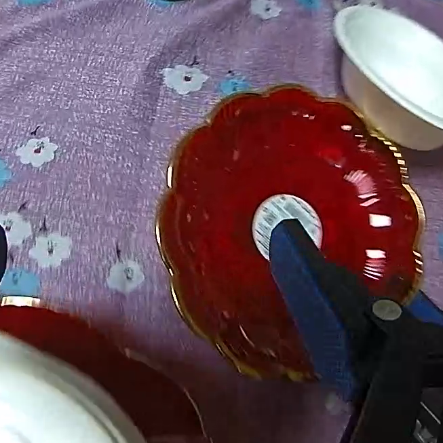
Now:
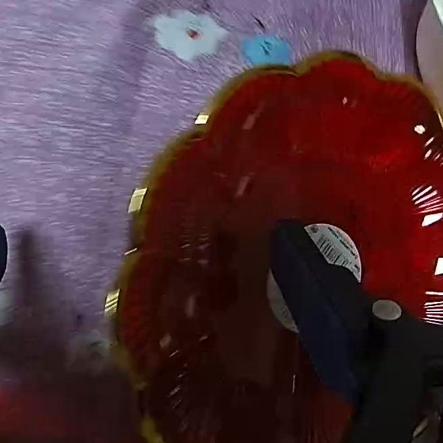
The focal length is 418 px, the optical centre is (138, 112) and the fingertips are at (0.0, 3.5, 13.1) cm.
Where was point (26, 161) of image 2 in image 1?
[84, 154]
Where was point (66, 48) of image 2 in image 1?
[107, 87]
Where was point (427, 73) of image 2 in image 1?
[352, 95]
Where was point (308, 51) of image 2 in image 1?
[263, 88]
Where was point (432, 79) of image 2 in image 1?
[356, 98]
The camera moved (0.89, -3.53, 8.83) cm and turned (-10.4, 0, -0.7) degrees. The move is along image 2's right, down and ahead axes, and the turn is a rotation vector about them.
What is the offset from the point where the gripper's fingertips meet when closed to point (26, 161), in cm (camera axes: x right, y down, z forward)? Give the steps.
In image 1: (84, 154)
Lens distortion: small
Corrected for the turn = (84, 154) rotated by (10.4, 0, 0.7) degrees = (84, 77)
Disparity in y = 77 - 161 = -84 px
Pixels from centre = 77 - 112 = -35 px
Depth = (focal length * move down - pixels from centre * move ahead) / disparity = (418 * (-3.53) - (-35) * 8.83) / (-84) = (-1475.54 - (-309.05)) / (-84) = -1166.49 / (-84) = 13.9 cm
Right of the camera ≈ -3.9 cm
Down from the camera ≈ 1.7 cm
From the fingertips = (right, down, depth) - fingertips = (-3.9, 1.7, 13.9) - (0.0, 3.5, 13.1) = (-3.9, -1.8, 0.8) cm
Between the fingers? maybe
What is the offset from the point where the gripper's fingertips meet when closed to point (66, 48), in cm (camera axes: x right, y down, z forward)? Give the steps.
In image 1: (107, 87)
Lens distortion: small
Corrected for the turn = (107, 87) rotated by (10.4, 0, 0.7) degrees = (107, 9)
Disparity in x = 107 - 66 = 41 px
Pixels from centre = 107 - 138 = -31 px
Depth = (focal length * move right - pixels from centre * move ahead) / disparity = (418 * 0.89 - (-31) * 8.83) / 41 = (372.02 - (-273.73)) / 41 = 645.75 / 41 = 15.8 cm
Right of the camera = (x - centre x) * depth / focal length = (66 - 138) * 15.8 / 418 = -2.7 cm
Down from the camera = (y - centre y) * depth / focal length = (48 - 112) * 15.8 / 418 = -2.4 cm
From the fingertips = (right, down, depth) - fingertips = (-2.7, -2.4, 15.8) - (0.0, 3.5, 13.1) = (-2.7, -5.9, 2.7) cm
Between the fingers? no
